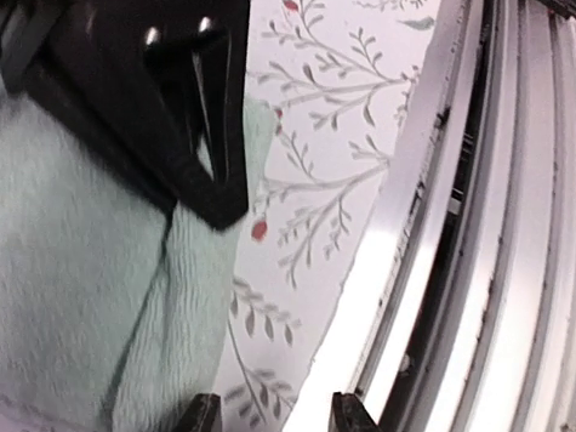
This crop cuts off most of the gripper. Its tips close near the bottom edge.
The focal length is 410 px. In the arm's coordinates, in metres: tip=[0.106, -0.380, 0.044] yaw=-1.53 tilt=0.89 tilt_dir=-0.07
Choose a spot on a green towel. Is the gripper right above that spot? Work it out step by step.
Green towel: at (43, 285)
Spot straight below the gripper: (262, 404)
Offset right in the image ≈ -0.076 m
Offset up in the image ≈ 0.034 m
Image right, in the arm's axes = (cos(yaw), sin(yaw)) = (cos(-1.53), sin(-1.53)) = (0.041, -0.999)
Image up, in the arm's axes = (-sin(yaw), cos(yaw)) = (0.999, 0.041)
Move = offset right · image right + offset up · image up = -0.076 · (0.041, -0.999) + 0.034 · (0.999, 0.041) = (0.031, 0.077) m
Goal = tip + move = (0.106, -0.380) + (0.031, 0.077) = (0.137, -0.303) m
Length of the move = √(0.031² + 0.077²) = 0.083 m
Lined up (within 0.02 m)? 0.083 ≥ 0.02, so no
